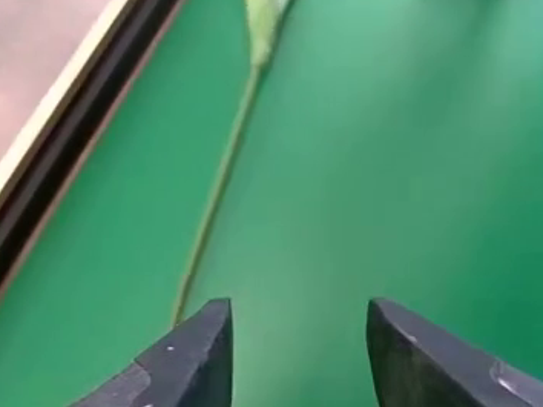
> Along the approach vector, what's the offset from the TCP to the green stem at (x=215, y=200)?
18.6 cm.
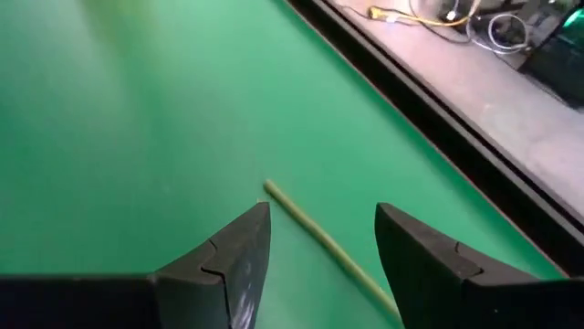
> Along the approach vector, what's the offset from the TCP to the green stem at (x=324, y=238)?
2.9 cm.
